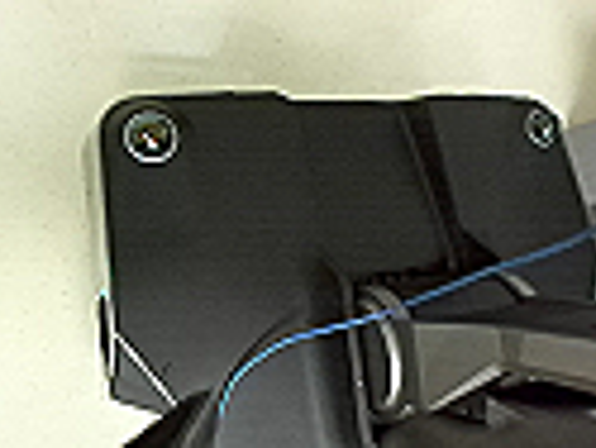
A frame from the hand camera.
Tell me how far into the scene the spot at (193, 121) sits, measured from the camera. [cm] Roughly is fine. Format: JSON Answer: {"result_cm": 46}
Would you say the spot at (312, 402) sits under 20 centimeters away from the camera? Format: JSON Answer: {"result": false}
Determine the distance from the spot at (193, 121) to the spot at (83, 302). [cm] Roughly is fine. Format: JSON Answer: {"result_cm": 37}
